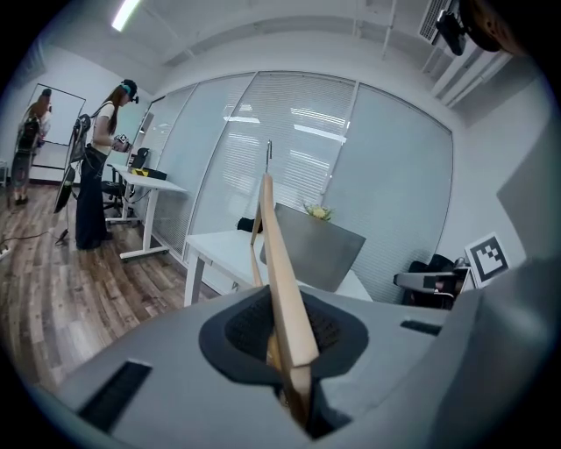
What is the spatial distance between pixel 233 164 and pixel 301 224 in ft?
3.166

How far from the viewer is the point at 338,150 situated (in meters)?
0.882

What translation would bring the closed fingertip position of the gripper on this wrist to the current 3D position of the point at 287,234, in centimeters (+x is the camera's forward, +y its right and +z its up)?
(36.0, 1.8, 0.8)

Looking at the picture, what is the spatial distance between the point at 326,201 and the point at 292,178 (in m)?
0.307

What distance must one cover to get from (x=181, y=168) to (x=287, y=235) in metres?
1.587

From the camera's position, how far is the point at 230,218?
110.9 centimetres

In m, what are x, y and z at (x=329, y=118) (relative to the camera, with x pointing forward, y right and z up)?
(0.892, 0.408, 0.851)

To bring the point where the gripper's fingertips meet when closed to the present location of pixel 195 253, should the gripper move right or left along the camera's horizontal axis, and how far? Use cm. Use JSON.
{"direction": "left", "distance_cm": 34.0}

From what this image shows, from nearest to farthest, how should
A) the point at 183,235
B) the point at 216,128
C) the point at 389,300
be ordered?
1. the point at 389,300
2. the point at 216,128
3. the point at 183,235

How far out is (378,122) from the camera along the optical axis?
0.793 meters

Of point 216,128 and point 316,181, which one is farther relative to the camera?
point 216,128

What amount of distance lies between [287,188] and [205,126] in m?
1.240

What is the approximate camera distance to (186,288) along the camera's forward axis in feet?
1.625

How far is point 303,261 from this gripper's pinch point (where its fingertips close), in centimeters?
36.8

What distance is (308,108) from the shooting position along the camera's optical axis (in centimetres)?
92.8

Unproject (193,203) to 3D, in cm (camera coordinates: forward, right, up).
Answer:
(120.4, -88.0, 18.3)

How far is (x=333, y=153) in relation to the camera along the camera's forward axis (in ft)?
2.931

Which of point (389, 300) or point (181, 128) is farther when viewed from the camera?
point (181, 128)

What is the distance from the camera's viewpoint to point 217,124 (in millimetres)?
1146

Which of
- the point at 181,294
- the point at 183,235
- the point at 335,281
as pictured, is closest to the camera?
the point at 335,281

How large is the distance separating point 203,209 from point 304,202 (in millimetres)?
953

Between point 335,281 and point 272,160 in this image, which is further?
point 272,160

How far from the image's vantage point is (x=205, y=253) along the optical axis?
0.432 meters

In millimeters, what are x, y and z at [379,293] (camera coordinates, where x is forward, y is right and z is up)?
(819, 779, -562)

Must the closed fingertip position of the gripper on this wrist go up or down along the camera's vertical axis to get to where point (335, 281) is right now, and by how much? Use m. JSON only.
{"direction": "down", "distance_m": 0.161}

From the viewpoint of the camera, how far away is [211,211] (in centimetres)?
116.3

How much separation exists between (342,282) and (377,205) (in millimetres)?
632
